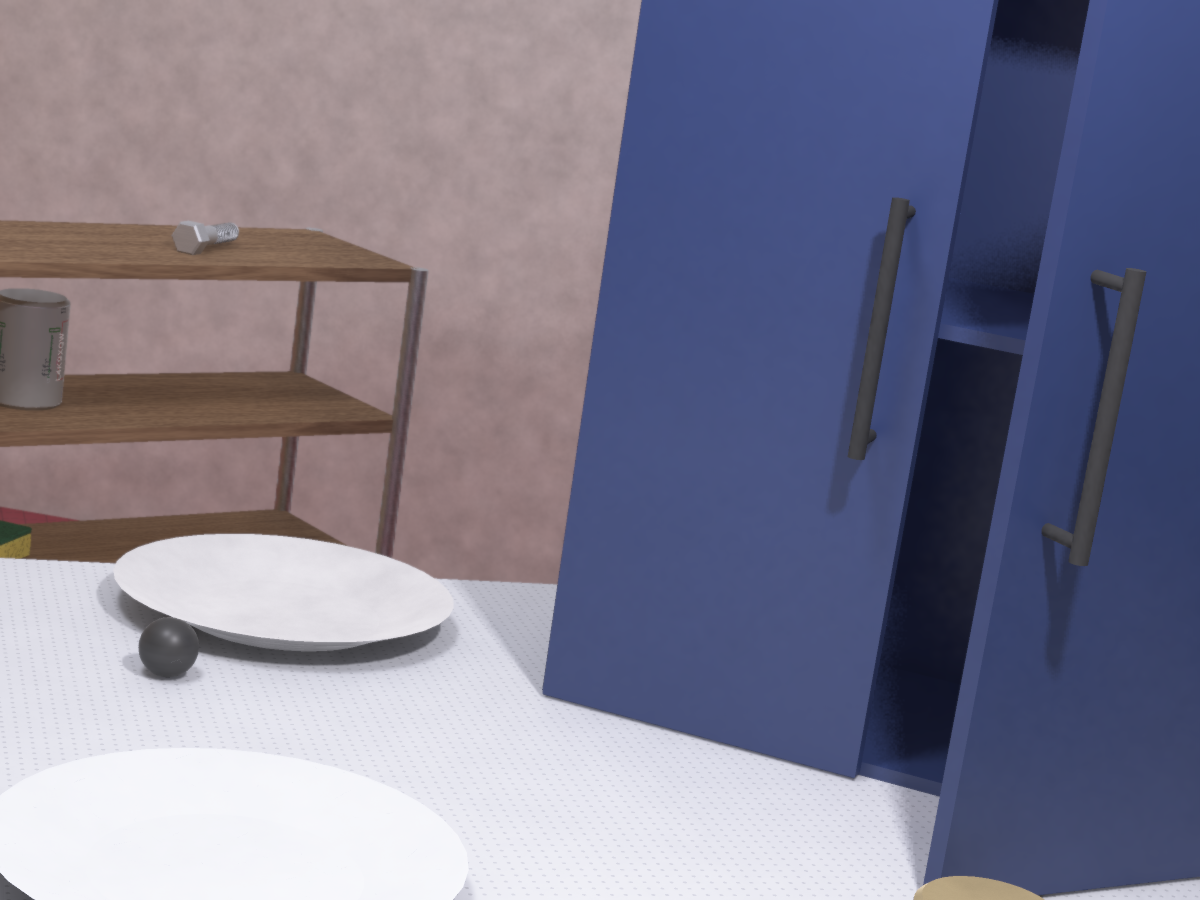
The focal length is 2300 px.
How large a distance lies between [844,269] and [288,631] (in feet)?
1.588

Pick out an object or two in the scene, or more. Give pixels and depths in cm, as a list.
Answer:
- ball (168, 647): 150.8 cm

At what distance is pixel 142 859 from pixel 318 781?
136mm

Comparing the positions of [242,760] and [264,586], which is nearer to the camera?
[242,760]

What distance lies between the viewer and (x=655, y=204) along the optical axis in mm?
1505

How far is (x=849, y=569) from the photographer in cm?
149.9

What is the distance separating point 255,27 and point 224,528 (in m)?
1.695

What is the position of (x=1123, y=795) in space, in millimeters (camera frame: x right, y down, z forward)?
(316, 208, 1386)

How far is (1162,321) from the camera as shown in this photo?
1297 millimetres

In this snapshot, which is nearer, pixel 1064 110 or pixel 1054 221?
pixel 1054 221

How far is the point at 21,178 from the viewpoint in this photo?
4140 millimetres

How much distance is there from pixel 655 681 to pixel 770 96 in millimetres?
401

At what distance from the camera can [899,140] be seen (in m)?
1.440

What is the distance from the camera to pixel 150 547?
5.655 feet

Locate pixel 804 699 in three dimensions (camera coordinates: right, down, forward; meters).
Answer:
(0.136, 0.166, 1.525)

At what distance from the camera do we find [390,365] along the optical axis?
4.132 metres

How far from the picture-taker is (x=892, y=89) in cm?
143.6

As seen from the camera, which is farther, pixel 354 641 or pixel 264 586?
pixel 264 586
